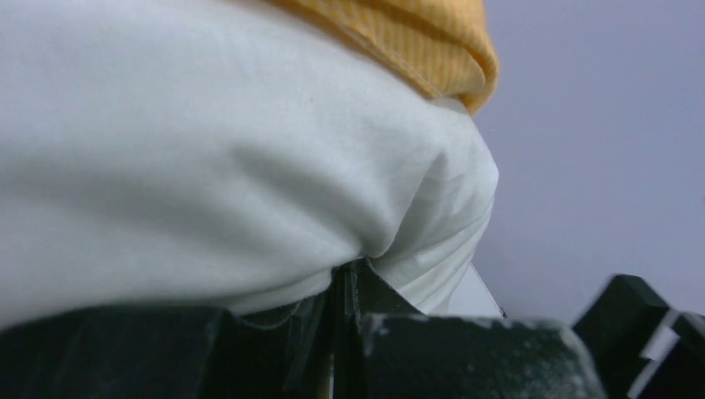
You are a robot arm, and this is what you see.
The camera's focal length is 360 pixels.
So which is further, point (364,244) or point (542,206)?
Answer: point (542,206)
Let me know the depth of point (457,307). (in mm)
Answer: 522 mm
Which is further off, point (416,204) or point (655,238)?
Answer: point (655,238)
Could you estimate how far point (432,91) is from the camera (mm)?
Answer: 91 mm
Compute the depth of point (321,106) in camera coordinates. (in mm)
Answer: 75 mm
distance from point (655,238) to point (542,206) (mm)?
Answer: 159 mm
